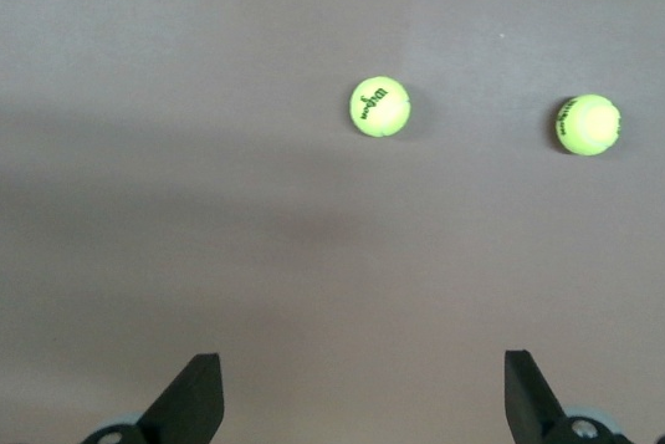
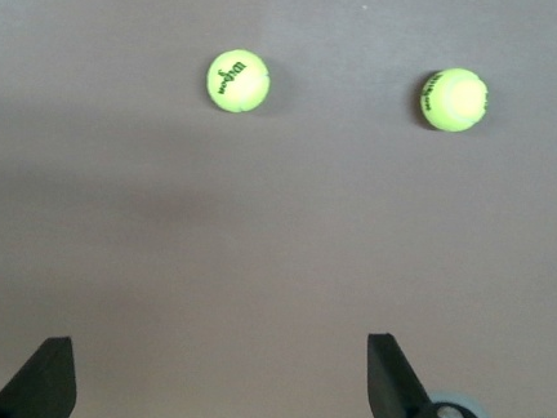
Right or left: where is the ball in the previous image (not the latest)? right
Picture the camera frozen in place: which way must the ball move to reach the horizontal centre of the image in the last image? left
